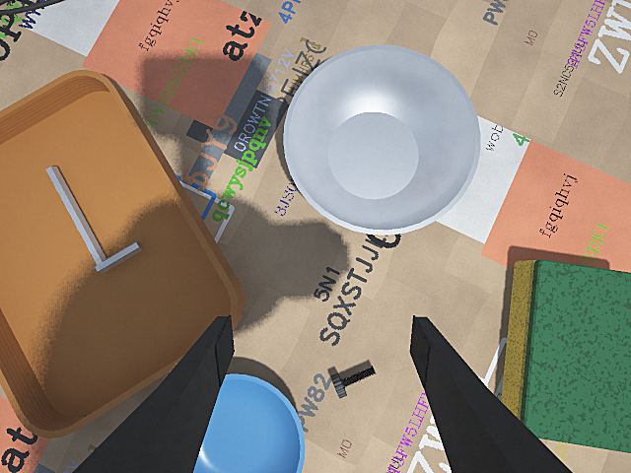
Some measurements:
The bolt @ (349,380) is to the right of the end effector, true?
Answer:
yes
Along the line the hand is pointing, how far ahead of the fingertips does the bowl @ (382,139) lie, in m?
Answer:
Ignoring sideways offset, the bowl @ (382,139) is ahead of the fingertips along the gripper's pointing direction by 0.136 m.
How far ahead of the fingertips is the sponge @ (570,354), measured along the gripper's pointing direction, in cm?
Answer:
The sponge @ (570,354) lies ahead of the gripper tips, along the gripper axis, by 5.8 cm.
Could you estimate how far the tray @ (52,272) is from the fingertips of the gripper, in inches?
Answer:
Measured from the fingertips, the tray @ (52,272) is 8.1 in away.
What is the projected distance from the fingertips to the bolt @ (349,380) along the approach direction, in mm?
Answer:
Along the gripper's pointing direction, the bolt @ (349,380) lies ahead of the fingertips by 66 mm.
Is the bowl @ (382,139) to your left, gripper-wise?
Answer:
no
